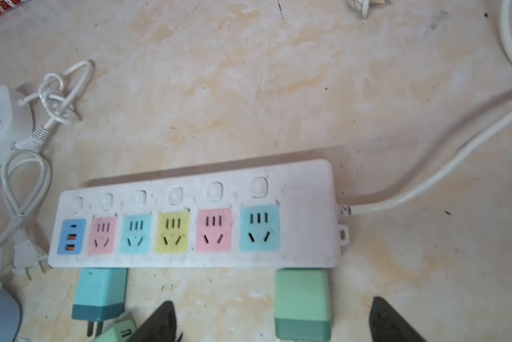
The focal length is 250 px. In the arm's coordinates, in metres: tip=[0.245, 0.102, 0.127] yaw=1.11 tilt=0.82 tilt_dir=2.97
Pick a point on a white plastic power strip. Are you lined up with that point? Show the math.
White plastic power strip: pixel (256, 216)
Where the gripper would land if lowered straight down: (307, 292)
Error right in the picture ~ -0.039 m
Error up in the picture ~ 0.053 m
Picture right, in the arm's axes = (cos(yaw), sin(yaw)) = (cos(1.11), sin(1.11)) = (0.445, 0.896)
Picture up, in the arm's axes = (-sin(yaw), cos(yaw)) = (-0.896, 0.445)
Move = error right * picture right + error up * picture up = -0.039 * (0.445, 0.896) + 0.053 * (-0.896, 0.445) = (-0.065, -0.011) m
New position = tip + move = (0.245, 0.102) + (-0.065, -0.011) = (0.180, 0.091) m
Length of the move = sqrt((-0.065)**2 + (-0.011)**2) = 0.066 m
Lined up (within 0.02 m)? 0.066 >= 0.02, so no
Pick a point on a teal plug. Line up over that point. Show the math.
Teal plug: pixel (99, 302)
Where the gripper would land if lowered straight down: (307, 292)
Error right in the picture ~ -0.198 m
Error up in the picture ~ -0.016 m
Picture right, in the arm's axes = (cos(yaw), sin(yaw)) = (cos(1.11), sin(1.11)) = (0.445, 0.896)
Picture up, in the arm's axes = (-sin(yaw), cos(yaw)) = (-0.896, 0.445)
Move = error right * picture right + error up * picture up = -0.198 * (0.445, 0.896) + (-0.016) * (-0.896, 0.445) = (-0.074, -0.185) m
New position = tip + move = (0.245, 0.102) + (-0.074, -0.185) = (0.171, -0.083) m
Length of the move = sqrt((-0.074)**2 + (-0.185)**2) = 0.199 m
Already lined up (within 0.02 m)? 0.199 >= 0.02, so no
